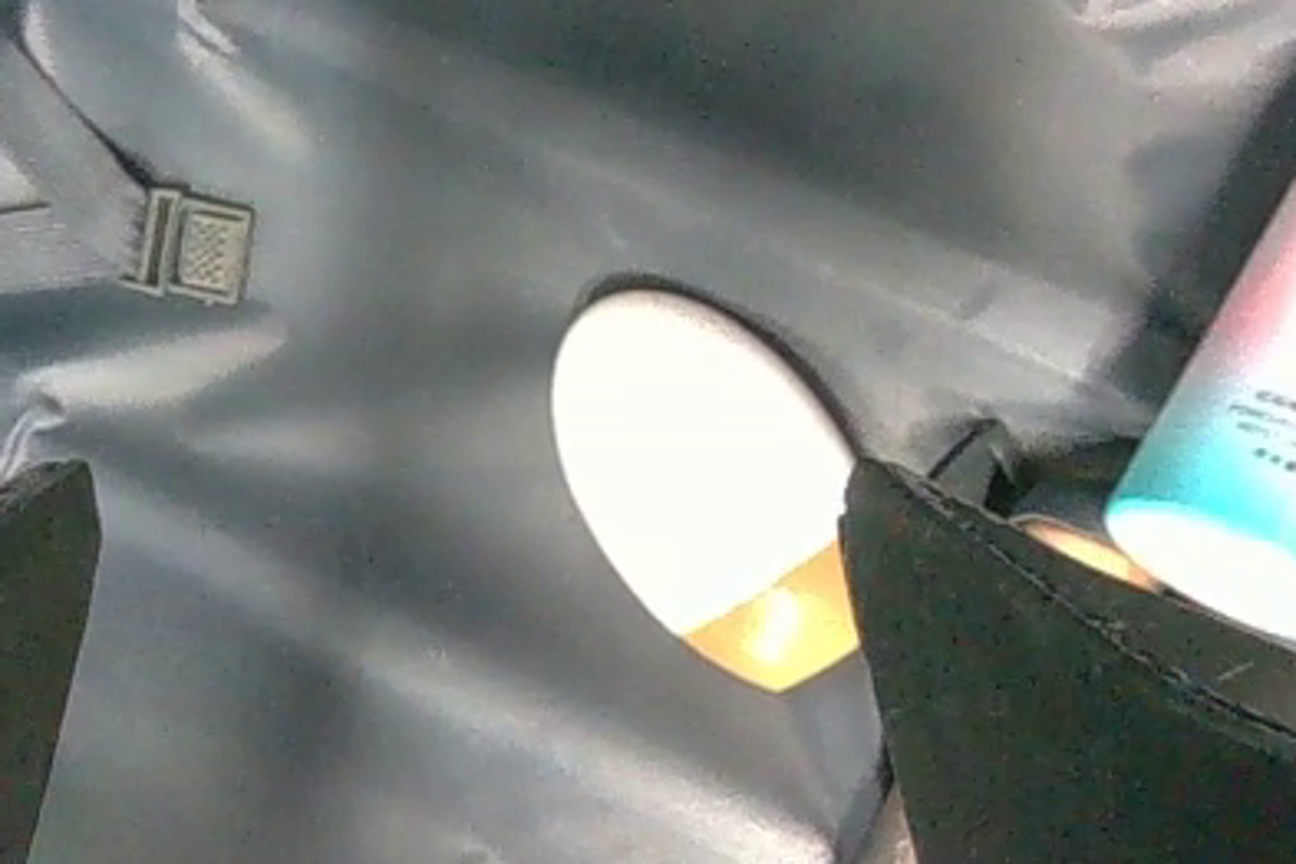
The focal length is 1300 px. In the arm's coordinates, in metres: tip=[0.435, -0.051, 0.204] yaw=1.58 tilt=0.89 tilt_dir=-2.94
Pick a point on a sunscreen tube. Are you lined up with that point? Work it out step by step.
Sunscreen tube: pixel (1287, 476)
Spot straight below the gripper: (632, 394)
Error right in the image ~ 0.119 m
Error up in the image ~ -0.008 m
Image right, in the arm's axes = (cos(yaw), sin(yaw)) = (cos(1.58), sin(1.58)) = (-0.009, 1.000)
Image up, in the arm's axes = (-sin(yaw), cos(yaw)) = (-1.000, -0.009)
Move = error right * image right + error up * image up = 0.119 * (-0.009, 1.000) + (-0.008) * (-1.000, -0.009) = (0.007, 0.119) m
Target = tip + move = (0.435, -0.051) + (0.007, 0.119) = (0.442, 0.068) m
Distance to move = sqrt(0.007**2 + 0.119**2) = 0.119 m
Lined up (within 0.02 m)? 0.119 >= 0.02, so no
